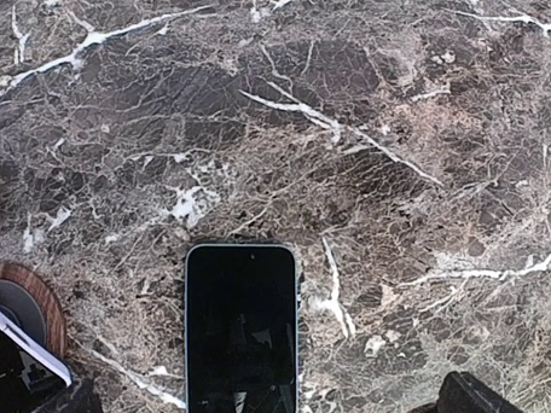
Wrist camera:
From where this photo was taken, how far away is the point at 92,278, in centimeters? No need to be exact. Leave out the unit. 25
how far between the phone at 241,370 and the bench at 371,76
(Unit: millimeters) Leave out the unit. 242
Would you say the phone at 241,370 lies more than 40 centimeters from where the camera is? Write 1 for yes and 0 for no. 0
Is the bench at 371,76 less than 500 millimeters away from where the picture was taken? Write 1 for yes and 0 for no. 1
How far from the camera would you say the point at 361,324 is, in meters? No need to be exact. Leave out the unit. 0.27
